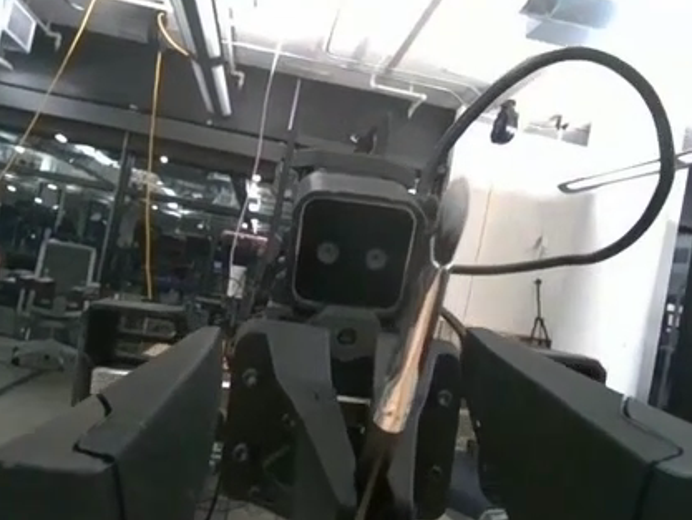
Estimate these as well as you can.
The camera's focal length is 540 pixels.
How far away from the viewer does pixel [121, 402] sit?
0.07 meters
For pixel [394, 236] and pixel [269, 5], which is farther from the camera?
pixel [269, 5]
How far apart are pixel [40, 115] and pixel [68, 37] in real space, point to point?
0.71 meters
